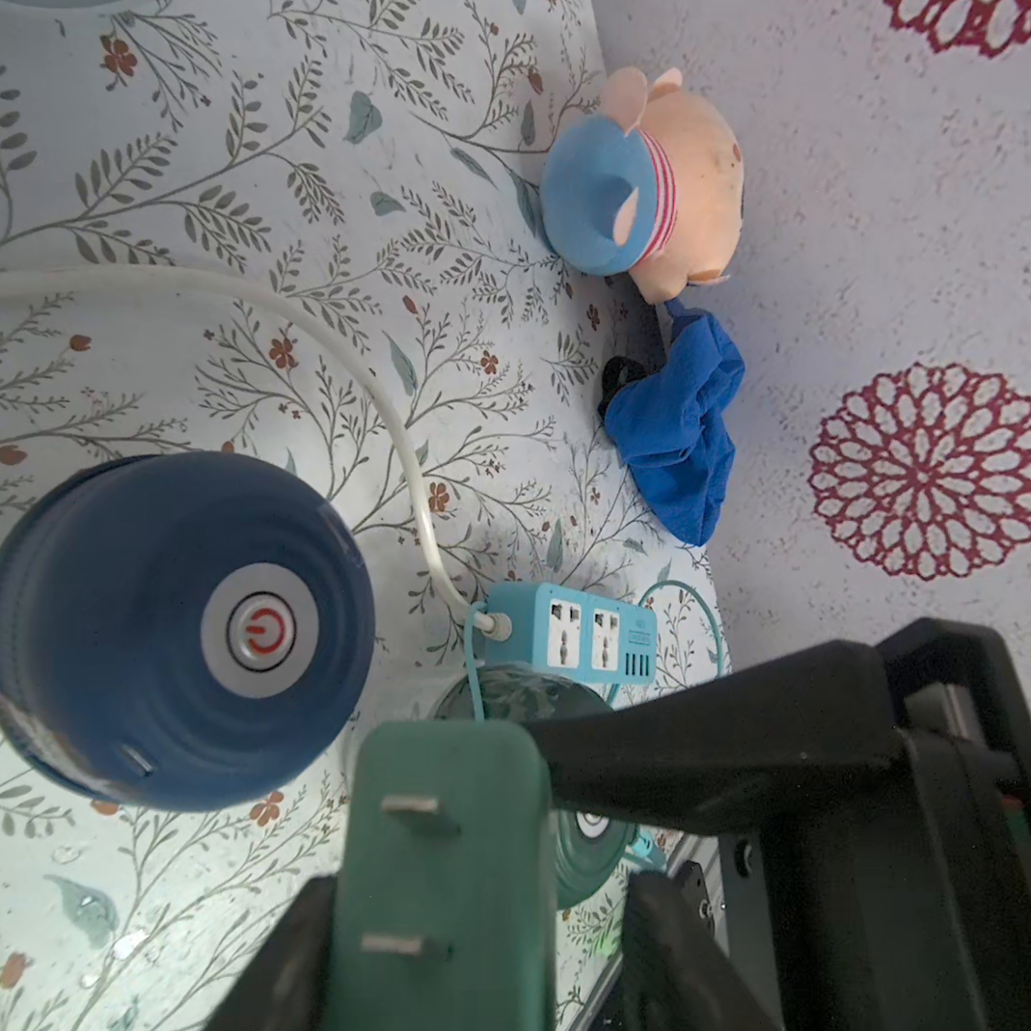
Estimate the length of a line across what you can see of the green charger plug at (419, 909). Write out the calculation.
True span: about 2.7 cm
Endpoints: (335, 899), (553, 926)
Span in the image = sqrt((553 - 335)^2 + (926 - 899)^2) = 220 px
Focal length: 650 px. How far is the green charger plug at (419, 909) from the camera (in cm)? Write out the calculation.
Distance from the camera = focal length * true span / span in the image = 650 * 2.7 / 220 = 8.0 cm
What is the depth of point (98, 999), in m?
0.219
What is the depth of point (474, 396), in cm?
36.4
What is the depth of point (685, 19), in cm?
51.5
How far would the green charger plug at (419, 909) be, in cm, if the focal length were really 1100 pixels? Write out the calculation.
Distance from the camera = focal length * true span / span in the image = 1100 * 2.7 / 220 = 13.5 cm
